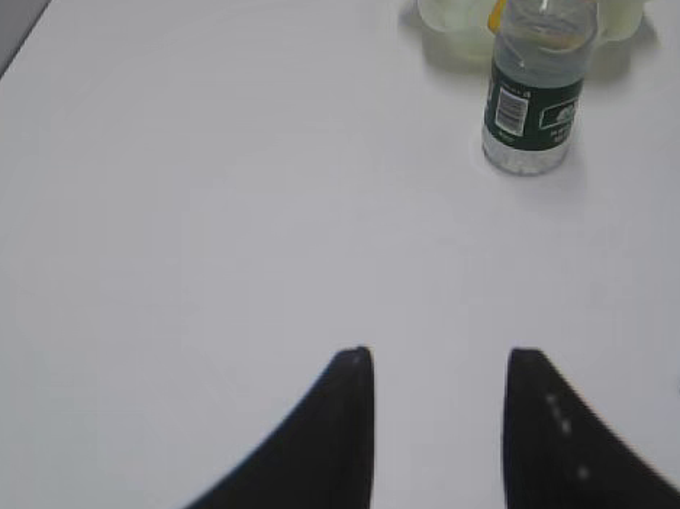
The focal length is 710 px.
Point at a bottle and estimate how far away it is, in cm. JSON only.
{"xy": [545, 32], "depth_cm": 39.9}
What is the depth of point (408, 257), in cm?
42.9
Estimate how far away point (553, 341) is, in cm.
39.4
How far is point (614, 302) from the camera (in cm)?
41.2
